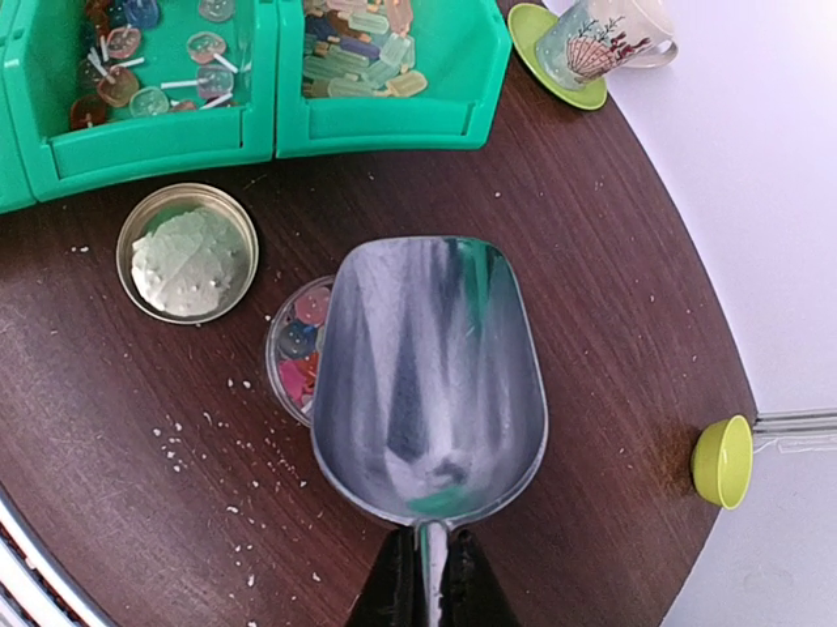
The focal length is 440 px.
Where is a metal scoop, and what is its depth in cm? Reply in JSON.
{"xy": [428, 431], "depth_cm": 11.2}
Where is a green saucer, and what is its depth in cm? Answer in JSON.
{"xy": [530, 20], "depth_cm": 42.8}
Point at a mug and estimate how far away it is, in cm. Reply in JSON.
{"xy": [599, 35], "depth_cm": 35.2}
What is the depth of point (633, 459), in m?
0.391
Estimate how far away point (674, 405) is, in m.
0.440
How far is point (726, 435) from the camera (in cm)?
40.0
